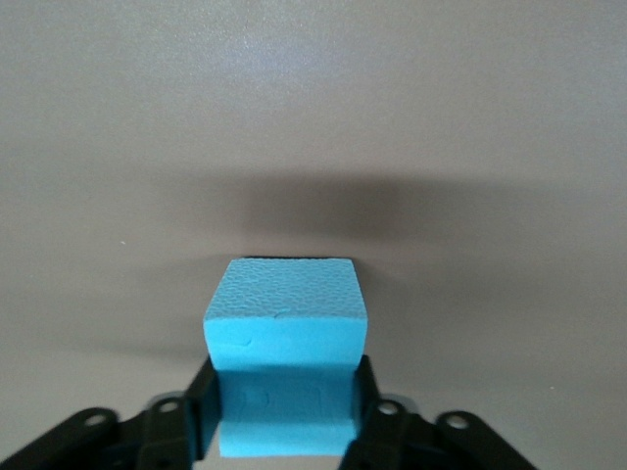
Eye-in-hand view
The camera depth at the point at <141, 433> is 10.4 cm.
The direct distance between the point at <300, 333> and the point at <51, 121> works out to 16.0 cm.
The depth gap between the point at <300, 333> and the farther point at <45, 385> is 9.7 cm.
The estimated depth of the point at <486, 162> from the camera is 18.7 cm.
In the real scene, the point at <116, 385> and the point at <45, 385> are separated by 4.4 cm, point to point.
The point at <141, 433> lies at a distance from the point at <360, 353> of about 7.4 cm.
